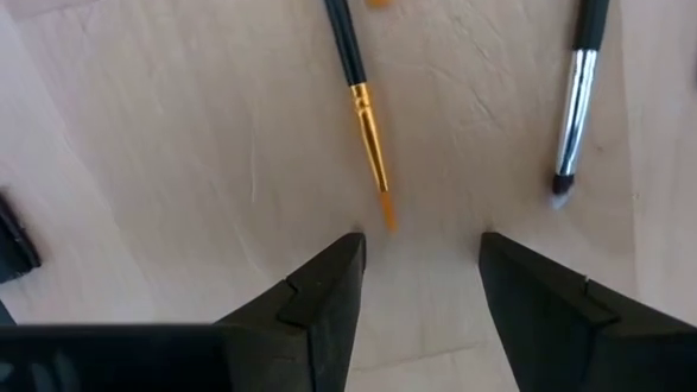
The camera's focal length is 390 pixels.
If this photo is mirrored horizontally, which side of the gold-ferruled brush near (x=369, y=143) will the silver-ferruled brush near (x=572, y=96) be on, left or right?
left
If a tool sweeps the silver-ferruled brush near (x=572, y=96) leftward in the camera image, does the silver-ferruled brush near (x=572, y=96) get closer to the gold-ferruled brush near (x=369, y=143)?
yes
